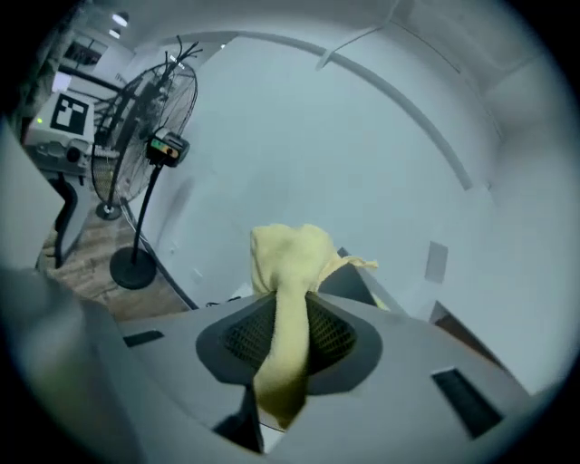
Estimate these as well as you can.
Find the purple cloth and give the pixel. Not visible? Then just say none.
none

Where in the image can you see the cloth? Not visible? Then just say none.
(x=285, y=264)

